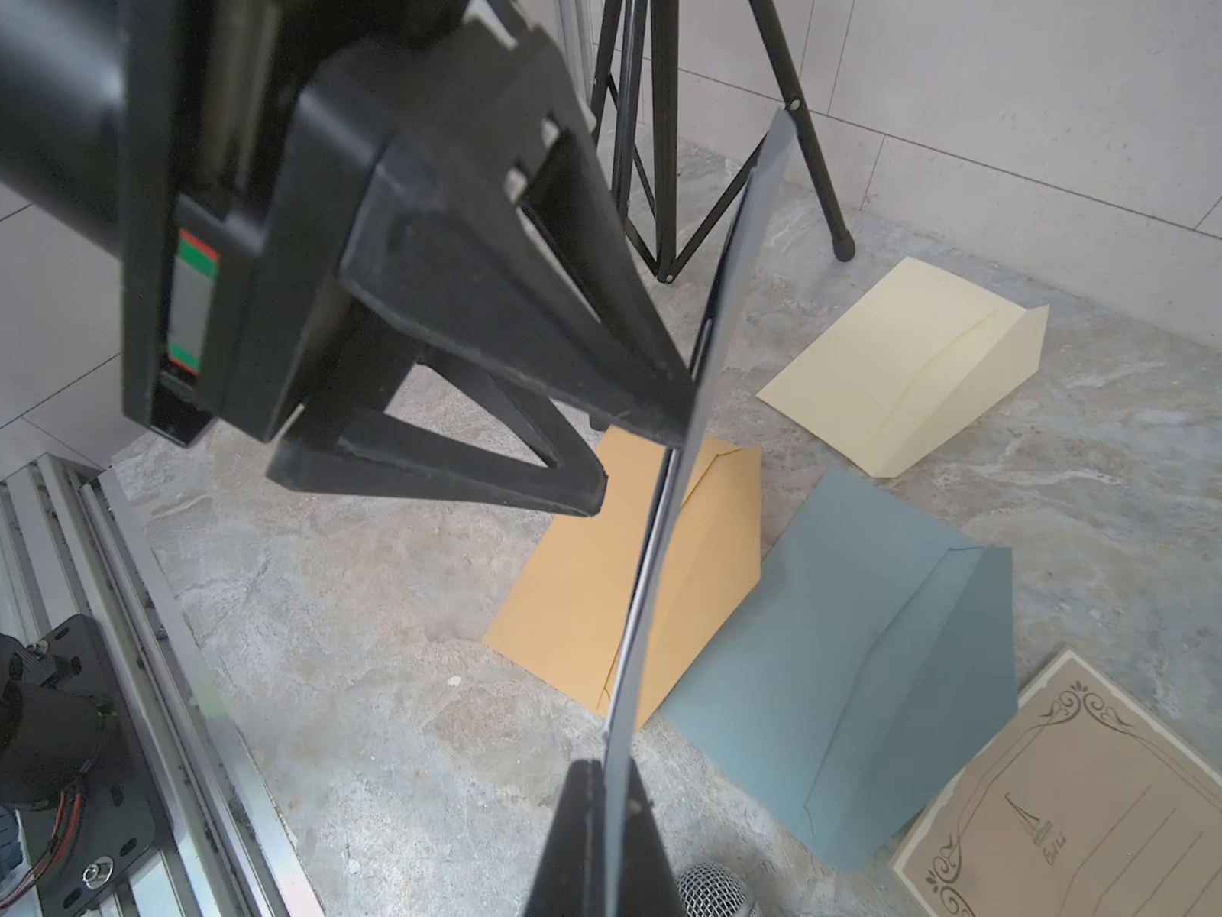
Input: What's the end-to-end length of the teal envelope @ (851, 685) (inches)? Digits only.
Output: 8.7
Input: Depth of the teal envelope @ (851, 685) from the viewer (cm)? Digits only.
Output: 32.2
